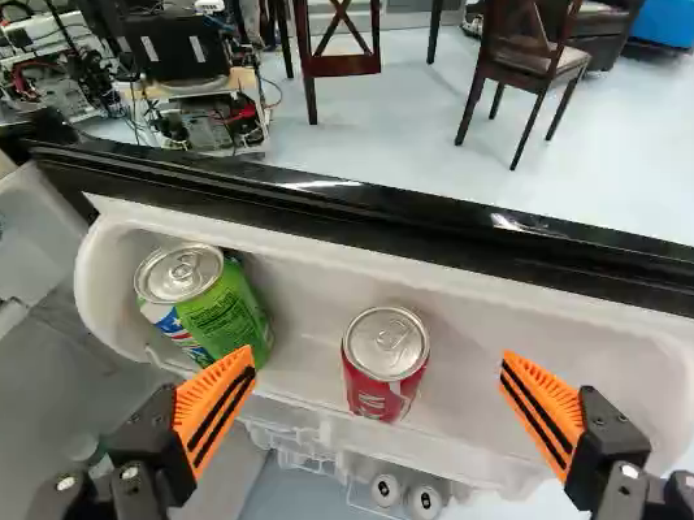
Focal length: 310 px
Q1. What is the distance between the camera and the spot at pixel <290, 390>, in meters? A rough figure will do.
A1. 0.26 meters or so.

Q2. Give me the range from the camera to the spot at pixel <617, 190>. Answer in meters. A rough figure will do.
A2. It's about 1.46 meters away.

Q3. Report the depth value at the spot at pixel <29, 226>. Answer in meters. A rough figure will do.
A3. Depth: 0.30 meters.

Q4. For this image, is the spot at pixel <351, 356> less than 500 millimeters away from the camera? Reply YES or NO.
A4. YES.

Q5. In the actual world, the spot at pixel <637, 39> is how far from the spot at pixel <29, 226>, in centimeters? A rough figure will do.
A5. They're about 424 centimeters apart.

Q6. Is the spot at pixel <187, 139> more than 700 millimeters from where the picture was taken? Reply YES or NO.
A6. YES.

